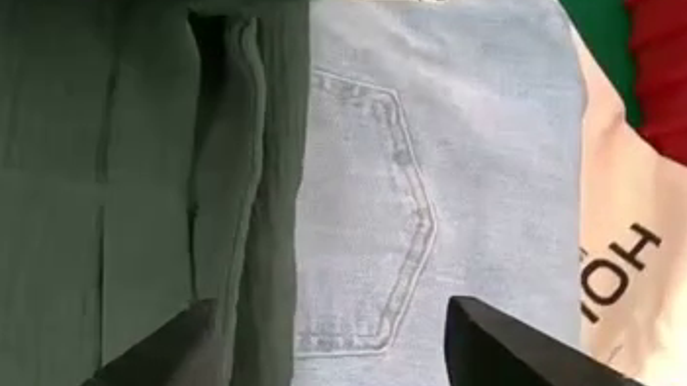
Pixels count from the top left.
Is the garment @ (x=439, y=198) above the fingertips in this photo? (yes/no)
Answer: yes
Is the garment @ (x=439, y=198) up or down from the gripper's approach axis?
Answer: down
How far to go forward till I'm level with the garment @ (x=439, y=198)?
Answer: 0.209m
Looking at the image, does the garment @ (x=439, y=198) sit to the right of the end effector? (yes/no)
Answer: yes
